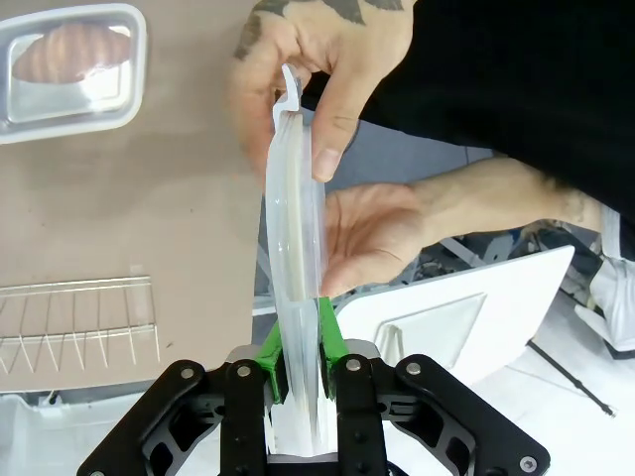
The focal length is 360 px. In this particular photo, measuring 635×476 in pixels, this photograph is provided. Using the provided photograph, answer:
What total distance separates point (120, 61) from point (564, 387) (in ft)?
9.374

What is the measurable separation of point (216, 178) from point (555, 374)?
2694mm

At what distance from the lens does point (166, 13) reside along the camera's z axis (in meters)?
0.324

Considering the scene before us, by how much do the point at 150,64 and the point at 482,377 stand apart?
1.500m

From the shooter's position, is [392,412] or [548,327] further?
[548,327]

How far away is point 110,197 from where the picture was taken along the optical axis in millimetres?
390

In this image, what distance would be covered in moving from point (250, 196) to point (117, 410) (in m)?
1.527

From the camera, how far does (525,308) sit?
1235 mm

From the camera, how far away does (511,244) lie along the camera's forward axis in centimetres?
189.7

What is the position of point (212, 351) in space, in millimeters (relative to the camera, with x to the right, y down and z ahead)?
(-182, 178, 565)

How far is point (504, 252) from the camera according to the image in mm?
1864

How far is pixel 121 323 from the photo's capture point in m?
0.467

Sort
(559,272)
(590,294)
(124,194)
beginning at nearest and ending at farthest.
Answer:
1. (124,194)
2. (559,272)
3. (590,294)

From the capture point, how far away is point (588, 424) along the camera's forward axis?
1727 mm

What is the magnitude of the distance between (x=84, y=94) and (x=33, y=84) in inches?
2.78

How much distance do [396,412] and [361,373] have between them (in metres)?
0.017

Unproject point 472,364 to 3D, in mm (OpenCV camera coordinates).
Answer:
(546, 434, 1179)

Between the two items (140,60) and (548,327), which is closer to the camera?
(140,60)

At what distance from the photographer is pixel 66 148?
1.110 feet

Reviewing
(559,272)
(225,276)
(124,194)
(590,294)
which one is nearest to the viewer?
(124,194)

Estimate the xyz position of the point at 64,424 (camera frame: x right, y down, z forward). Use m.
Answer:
(-1.208, 0.849, 1.236)

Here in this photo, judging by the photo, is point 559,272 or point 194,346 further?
point 559,272

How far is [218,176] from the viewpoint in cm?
44.2
